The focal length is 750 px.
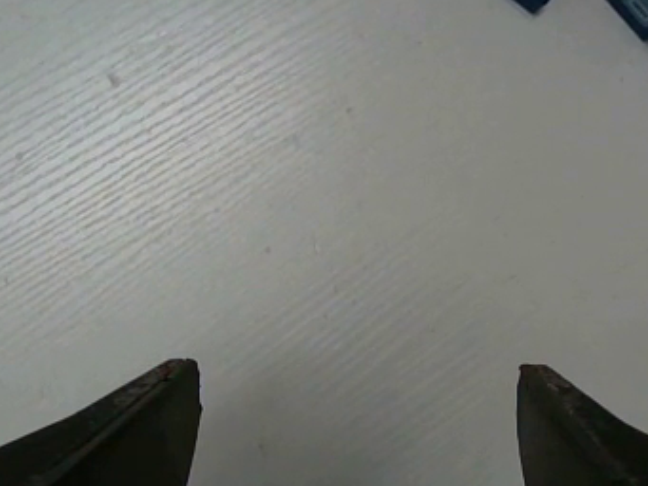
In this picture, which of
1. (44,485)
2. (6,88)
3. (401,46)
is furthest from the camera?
(401,46)

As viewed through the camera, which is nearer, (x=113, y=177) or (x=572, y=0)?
(x=113, y=177)

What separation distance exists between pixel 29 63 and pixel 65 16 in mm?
22

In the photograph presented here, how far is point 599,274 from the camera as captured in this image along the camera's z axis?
32.0 cm

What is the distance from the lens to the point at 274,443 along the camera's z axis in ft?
0.959

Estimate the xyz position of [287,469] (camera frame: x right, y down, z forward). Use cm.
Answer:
(-1.4, 9.0, 29.3)

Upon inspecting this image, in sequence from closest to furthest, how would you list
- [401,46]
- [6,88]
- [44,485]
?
1. [44,485]
2. [6,88]
3. [401,46]

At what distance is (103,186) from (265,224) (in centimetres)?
6.1

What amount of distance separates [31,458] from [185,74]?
8.60 inches

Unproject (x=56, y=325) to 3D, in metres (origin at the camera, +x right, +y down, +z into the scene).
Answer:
(-0.098, 0.031, 0.280)

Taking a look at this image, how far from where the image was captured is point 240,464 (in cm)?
29.0

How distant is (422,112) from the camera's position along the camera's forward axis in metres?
0.309

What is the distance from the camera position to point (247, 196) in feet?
0.968

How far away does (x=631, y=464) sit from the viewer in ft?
0.288

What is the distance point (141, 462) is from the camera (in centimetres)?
11.6

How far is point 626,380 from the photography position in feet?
1.051

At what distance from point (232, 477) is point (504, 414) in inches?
4.56

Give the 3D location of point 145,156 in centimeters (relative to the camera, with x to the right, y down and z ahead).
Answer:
(-6.7, -3.2, 28.9)

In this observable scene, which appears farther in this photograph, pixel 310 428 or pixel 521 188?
pixel 521 188

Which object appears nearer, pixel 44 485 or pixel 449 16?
pixel 44 485

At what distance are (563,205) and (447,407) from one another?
100 mm

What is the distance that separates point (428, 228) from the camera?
12.10 inches

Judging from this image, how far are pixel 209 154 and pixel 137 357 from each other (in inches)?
3.23
